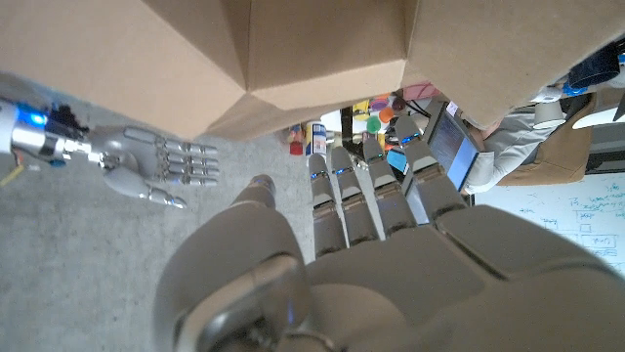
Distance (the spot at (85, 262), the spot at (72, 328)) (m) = 0.169
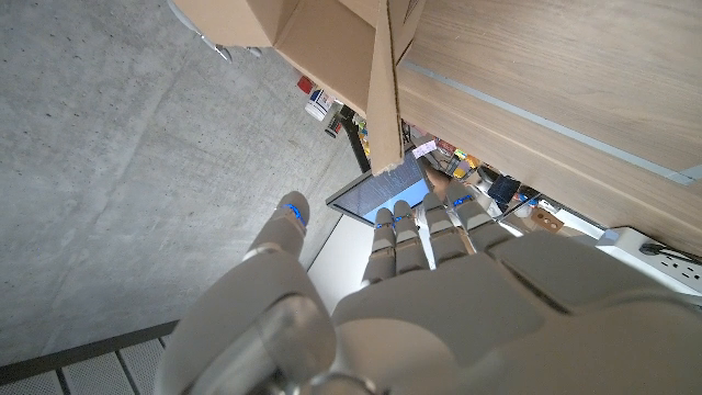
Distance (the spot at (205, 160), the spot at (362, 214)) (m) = 0.764
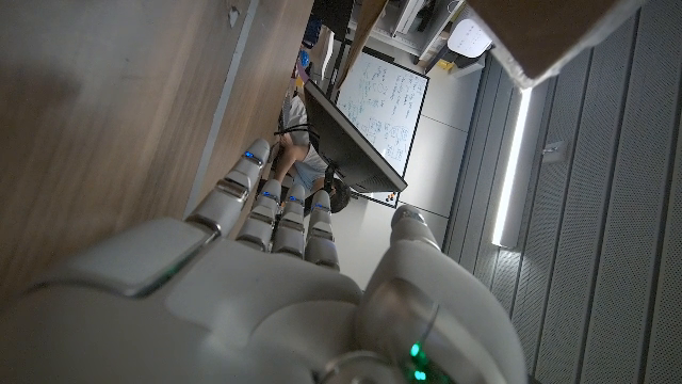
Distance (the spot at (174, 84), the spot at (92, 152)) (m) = 0.070
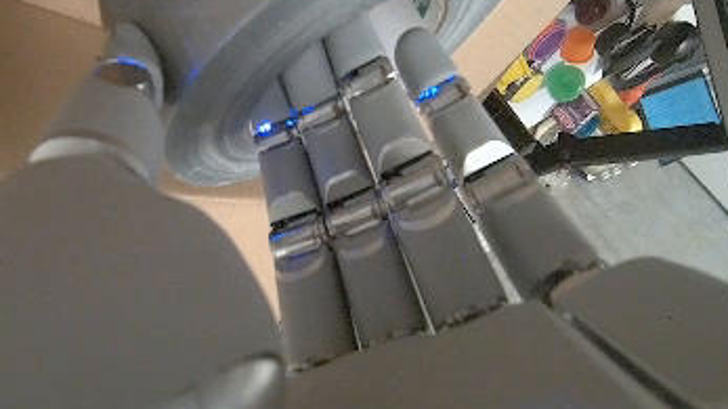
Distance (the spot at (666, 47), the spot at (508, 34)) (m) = 1.045
